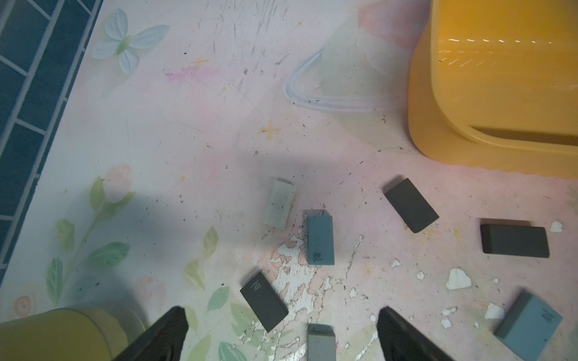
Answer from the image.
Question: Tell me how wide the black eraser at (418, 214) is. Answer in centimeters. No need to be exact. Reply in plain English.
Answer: 3cm or so.

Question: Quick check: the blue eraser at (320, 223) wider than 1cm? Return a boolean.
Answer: true

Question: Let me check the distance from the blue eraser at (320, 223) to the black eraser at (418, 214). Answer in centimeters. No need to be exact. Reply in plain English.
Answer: Close to 9cm.

